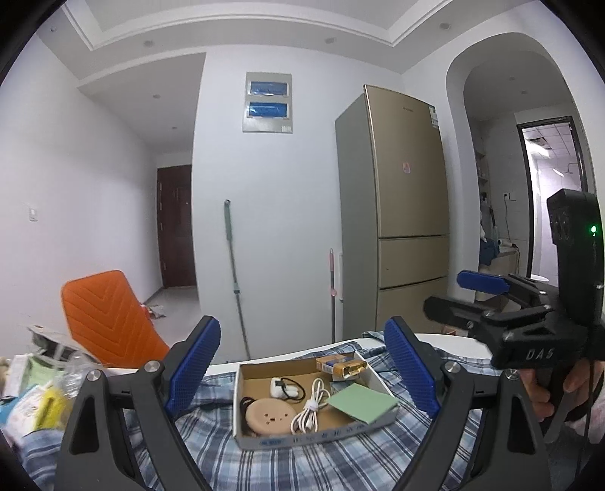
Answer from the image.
Does the surface at x=256, y=122 appear closer to the camera than the surface at x=488, y=185 in this picture? Reply YES or NO. Answer: YES
Between the surface at x=202, y=168 and the surface at x=323, y=188, which is further from where the shot was taken? Answer: the surface at x=323, y=188
In this image, which is closer: the surface at x=422, y=301 or the surface at x=303, y=91? Answer: the surface at x=422, y=301
What's the z-distance of the surface at x=332, y=163 from the camera, in m? Answer: 1.47m
